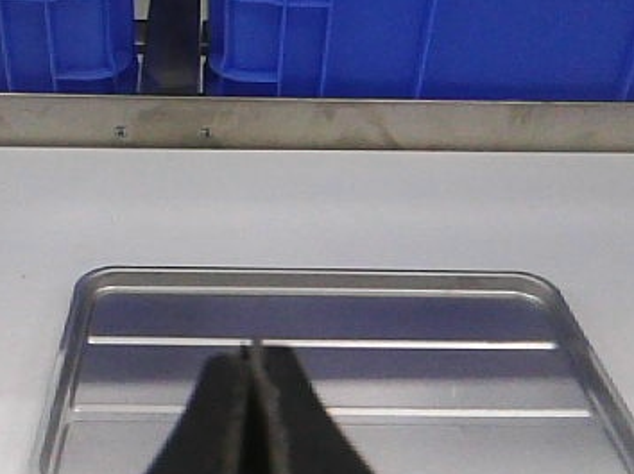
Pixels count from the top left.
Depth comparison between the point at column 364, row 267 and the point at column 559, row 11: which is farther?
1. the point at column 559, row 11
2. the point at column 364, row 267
1
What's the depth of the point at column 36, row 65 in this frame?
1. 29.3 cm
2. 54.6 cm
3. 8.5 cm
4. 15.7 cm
2
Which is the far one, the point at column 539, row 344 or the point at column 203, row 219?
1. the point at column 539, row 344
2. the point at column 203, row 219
2
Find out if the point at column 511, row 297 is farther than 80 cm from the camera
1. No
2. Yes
1
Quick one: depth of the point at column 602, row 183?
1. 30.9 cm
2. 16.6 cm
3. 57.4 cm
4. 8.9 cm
3
